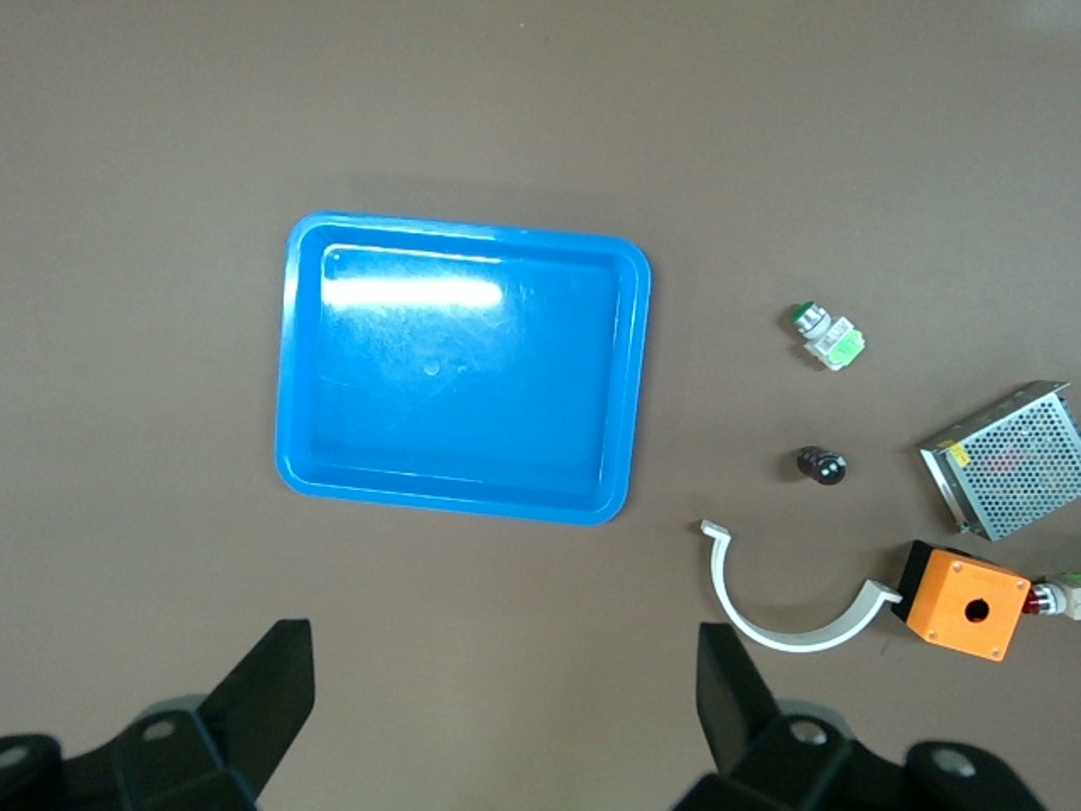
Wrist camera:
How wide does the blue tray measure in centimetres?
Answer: The real width of the blue tray is roughly 33.2 cm.
